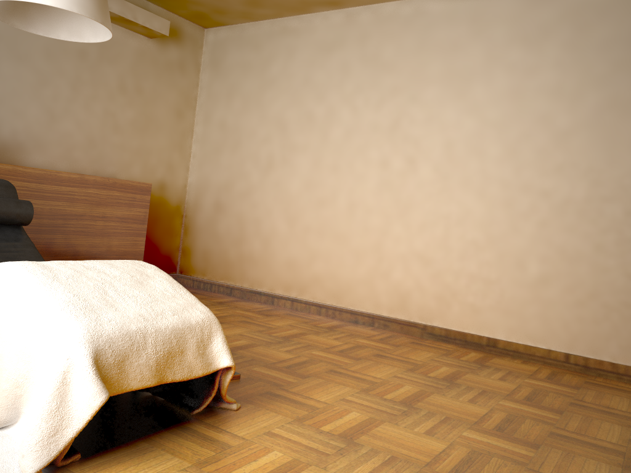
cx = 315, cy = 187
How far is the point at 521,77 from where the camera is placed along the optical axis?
3606 millimetres

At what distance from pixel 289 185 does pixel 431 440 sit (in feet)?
9.23

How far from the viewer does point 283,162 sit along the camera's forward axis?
4.62 metres

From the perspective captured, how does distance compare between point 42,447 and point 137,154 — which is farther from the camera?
point 137,154

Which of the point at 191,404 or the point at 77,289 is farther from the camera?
the point at 191,404

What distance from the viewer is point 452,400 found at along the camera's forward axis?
247 centimetres

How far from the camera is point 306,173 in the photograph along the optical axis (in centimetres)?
448

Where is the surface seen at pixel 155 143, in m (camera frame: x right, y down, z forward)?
(-1.43, -0.39, 4.87)

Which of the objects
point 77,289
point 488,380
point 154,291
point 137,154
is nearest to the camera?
point 77,289

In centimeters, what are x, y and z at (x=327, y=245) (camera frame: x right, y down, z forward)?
(9, 46, 429)

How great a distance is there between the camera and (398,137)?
4049 millimetres

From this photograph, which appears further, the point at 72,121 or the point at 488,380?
the point at 72,121

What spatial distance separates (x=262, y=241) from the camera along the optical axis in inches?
183

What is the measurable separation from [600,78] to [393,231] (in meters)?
1.68

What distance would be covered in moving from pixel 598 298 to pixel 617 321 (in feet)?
0.52

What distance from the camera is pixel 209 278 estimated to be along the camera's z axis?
494 centimetres

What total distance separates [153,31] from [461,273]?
3126 millimetres

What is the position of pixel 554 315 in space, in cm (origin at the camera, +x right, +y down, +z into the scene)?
(148, 79, 335)

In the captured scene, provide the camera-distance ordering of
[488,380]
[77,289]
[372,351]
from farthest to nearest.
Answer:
1. [372,351]
2. [488,380]
3. [77,289]

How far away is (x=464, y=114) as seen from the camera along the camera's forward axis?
380cm

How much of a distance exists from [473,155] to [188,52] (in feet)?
9.43

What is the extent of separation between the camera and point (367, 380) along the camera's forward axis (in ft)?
8.68

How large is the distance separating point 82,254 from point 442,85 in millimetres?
2825
